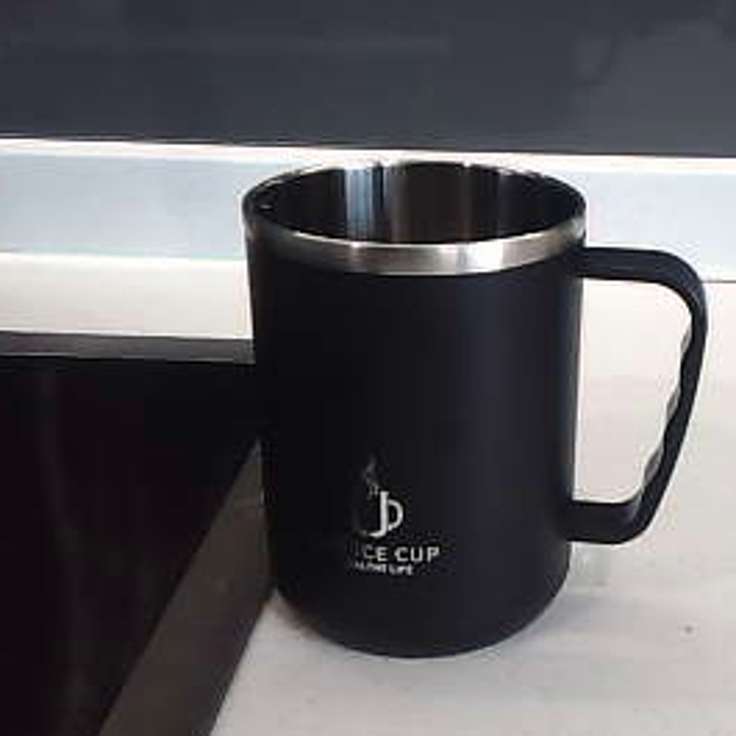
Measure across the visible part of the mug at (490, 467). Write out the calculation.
Real span ~ 12.5 cm
Opposite edges: (467, 161), (504, 640)
Apparent span = sqrt((504 - 467)**2 + (640 - 161)**2) = 480 px
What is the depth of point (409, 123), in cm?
60.0
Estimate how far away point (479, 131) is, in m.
0.600
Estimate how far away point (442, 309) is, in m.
0.264
